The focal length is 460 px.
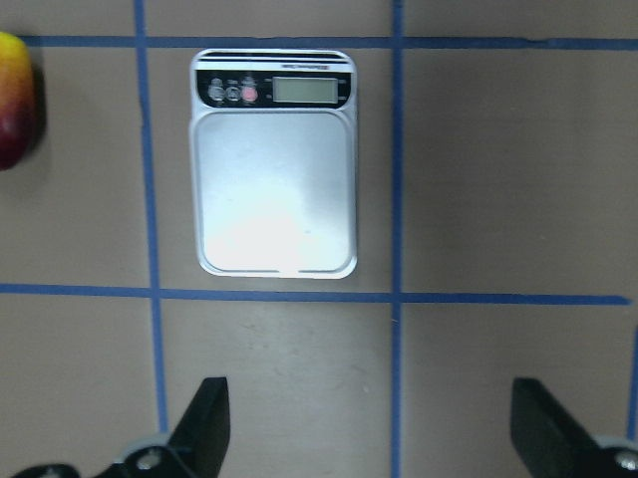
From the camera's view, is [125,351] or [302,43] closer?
[302,43]

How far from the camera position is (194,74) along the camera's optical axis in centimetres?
41.0

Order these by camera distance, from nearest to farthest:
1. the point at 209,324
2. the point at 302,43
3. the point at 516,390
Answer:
the point at 516,390 → the point at 302,43 → the point at 209,324

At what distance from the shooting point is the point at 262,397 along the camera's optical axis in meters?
0.468

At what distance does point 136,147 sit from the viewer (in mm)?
439

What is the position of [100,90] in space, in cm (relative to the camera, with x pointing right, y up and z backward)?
(-20.7, 14.1, -43.2)

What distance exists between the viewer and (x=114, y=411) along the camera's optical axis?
0.473m

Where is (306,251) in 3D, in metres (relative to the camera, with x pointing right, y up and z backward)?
(-0.014, -0.010, -0.414)

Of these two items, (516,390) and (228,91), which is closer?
(516,390)

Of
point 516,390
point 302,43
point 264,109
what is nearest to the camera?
point 516,390

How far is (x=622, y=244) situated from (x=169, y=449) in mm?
473

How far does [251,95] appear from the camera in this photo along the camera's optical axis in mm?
410

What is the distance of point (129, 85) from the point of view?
16.99 inches

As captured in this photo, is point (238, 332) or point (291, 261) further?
point (238, 332)

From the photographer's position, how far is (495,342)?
0.460m

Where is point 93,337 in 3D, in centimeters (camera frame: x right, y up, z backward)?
(-22.9, -9.7, -46.3)

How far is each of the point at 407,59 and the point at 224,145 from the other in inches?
7.31

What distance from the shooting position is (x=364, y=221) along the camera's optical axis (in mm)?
446

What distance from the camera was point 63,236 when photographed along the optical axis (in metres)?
0.450

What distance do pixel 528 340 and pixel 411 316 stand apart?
12.0 centimetres

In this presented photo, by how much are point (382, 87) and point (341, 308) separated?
215 mm

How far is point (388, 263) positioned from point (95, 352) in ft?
1.006

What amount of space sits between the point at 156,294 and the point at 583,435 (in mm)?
413
